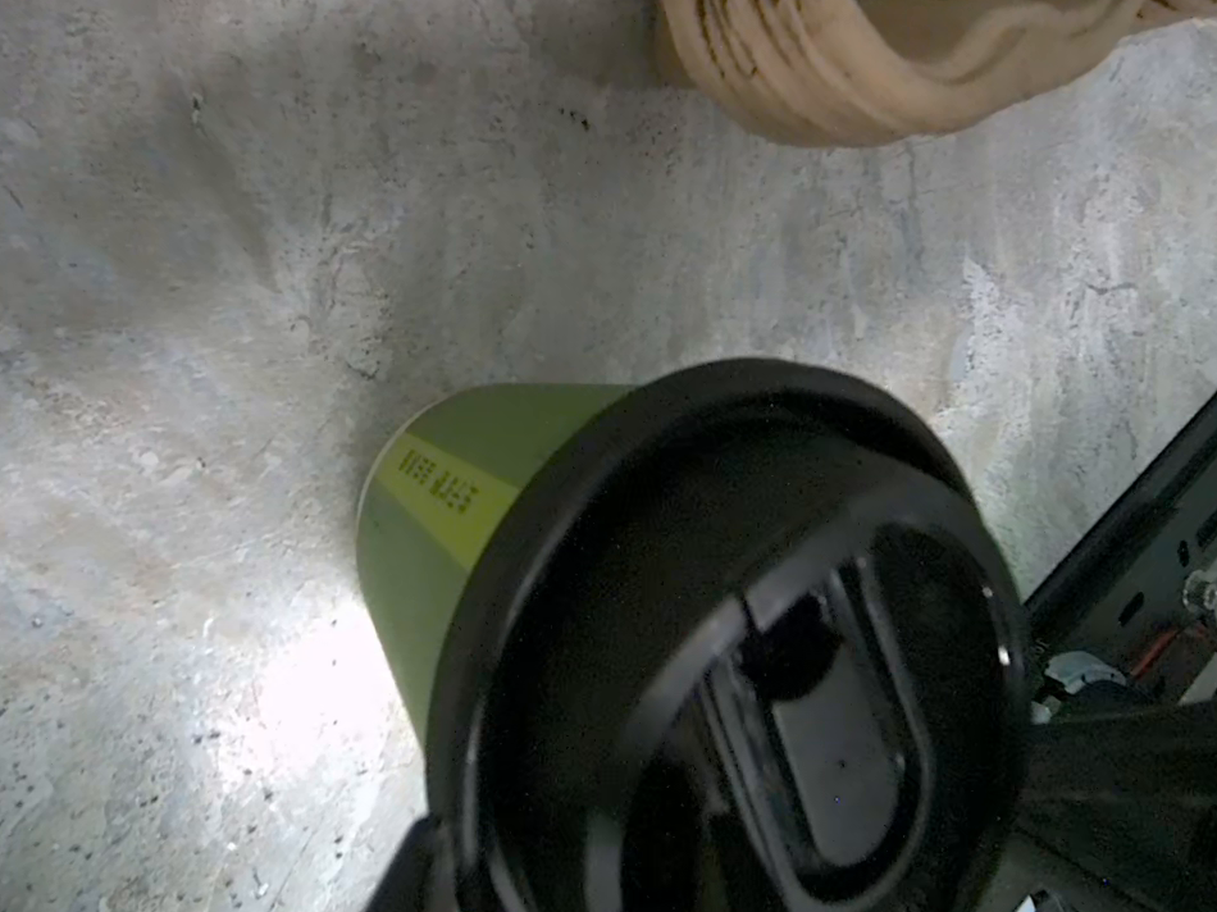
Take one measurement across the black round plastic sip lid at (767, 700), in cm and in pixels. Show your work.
Actual span ≈ 7.9 cm
Edge pixels: (429, 803), (1021, 623)
Apparent span = √((1021 - 429)² + (803 - 623)²) = 619 px
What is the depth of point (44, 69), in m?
0.164
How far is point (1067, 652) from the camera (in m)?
0.304
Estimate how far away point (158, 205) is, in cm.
17.4
